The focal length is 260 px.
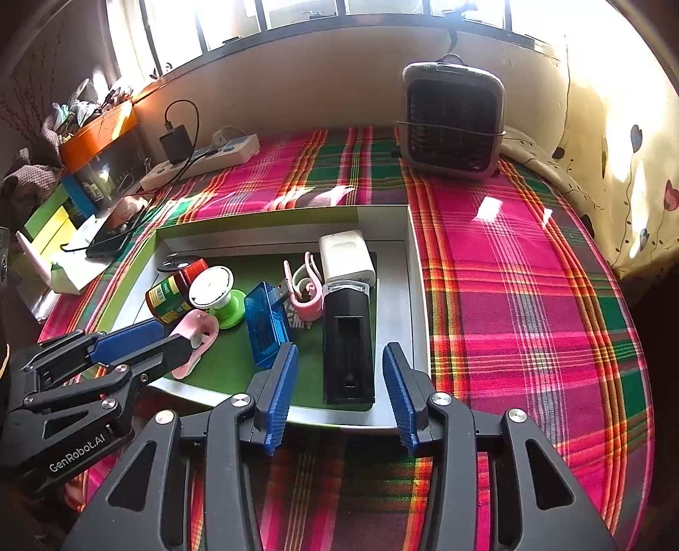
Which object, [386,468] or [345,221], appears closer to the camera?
[386,468]

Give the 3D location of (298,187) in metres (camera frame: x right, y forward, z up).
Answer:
(-0.045, 0.282, 0.111)

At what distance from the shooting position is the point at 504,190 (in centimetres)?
24.5

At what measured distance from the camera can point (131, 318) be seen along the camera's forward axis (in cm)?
18.4

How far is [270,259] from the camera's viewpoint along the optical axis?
210mm

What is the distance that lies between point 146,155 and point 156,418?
28.55 inches

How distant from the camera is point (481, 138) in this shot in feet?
0.687

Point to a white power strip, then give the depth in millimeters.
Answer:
(199, 163), 361 millimeters

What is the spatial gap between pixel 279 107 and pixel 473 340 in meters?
0.482

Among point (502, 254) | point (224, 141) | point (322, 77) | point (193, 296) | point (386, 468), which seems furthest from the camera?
point (224, 141)

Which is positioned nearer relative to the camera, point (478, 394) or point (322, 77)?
point (478, 394)

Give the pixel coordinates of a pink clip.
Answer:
(193, 339)

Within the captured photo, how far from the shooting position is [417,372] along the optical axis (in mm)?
92

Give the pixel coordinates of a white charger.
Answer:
(346,256)

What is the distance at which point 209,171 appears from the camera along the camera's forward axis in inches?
14.64

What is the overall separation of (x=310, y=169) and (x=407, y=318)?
0.789 feet

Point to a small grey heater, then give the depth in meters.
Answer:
[452,123], 0.212 meters

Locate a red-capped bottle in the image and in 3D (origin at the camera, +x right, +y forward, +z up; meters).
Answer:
(174, 288), at (-0.120, 0.165, -0.003)

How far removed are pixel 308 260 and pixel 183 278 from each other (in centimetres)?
9.5

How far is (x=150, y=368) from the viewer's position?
0.102 m

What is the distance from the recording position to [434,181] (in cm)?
26.2

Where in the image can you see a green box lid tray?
[304,374]

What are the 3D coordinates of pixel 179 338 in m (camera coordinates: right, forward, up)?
(-0.090, 0.127, -0.031)
